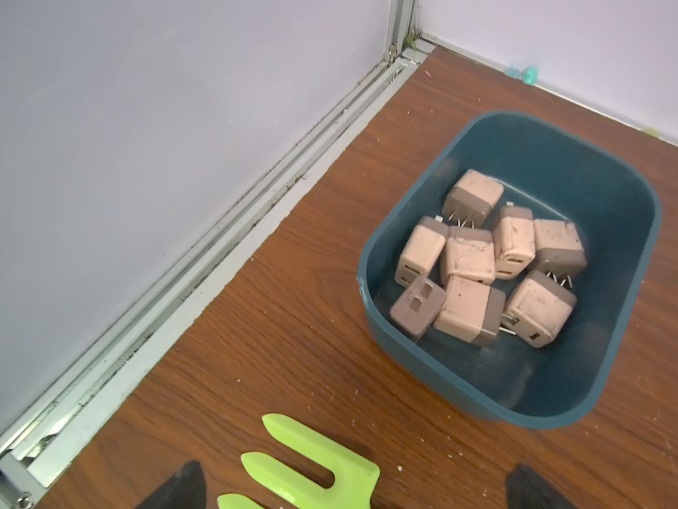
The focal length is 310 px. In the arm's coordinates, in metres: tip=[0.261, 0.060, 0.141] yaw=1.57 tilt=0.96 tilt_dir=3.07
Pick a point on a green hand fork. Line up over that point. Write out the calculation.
Green hand fork: pixel (315, 487)
Where the gripper would land: (332, 458)
Error right in the picture ≈ -0.010 m
Error up in the picture ≈ -0.015 m
Picture right, in the arm's axes = (cos(yaw), sin(yaw)) = (cos(1.57), sin(1.57)) = (0.001, 1.000)
Picture up, in the arm's axes = (-sin(yaw), cos(yaw)) = (-1.000, 0.001)
Move = error right × picture right + error up × picture up = -0.010 × (0.001, 1.000) + (-0.015) × (-1.000, 0.001) = (0.015, -0.010) m
New position = tip + move = (0.261, 0.060) + (0.015, -0.010) = (0.276, 0.050) m
Distance to move = √(0.015² + (-0.010)²) = 0.018 m
Lined up before moving (within 0.02 m)? 0.018 < 0.02, so yes
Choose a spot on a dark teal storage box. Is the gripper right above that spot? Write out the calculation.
Dark teal storage box: pixel (617, 329)
Where the gripper would land: (332, 458)
Error right in the picture ≈ 0.175 m
Error up in the picture ≈ 0.067 m
Picture right, in the arm's axes = (cos(yaw), sin(yaw)) = (cos(1.57), sin(1.57)) = (0.001, 1.000)
Picture up, in the arm's axes = (-sin(yaw), cos(yaw)) = (-1.000, 0.001)
Move = error right × picture right + error up × picture up = 0.175 × (0.001, 1.000) + 0.067 × (-1.000, 0.001) = (-0.067, 0.175) m
New position = tip + move = (0.261, 0.060) + (-0.067, 0.175) = (0.194, 0.235) m
Distance to move = √((-0.067)² + 0.175²) = 0.187 m
Lined up (within 0.02 m)? 0.187 ≥ 0.02, so no
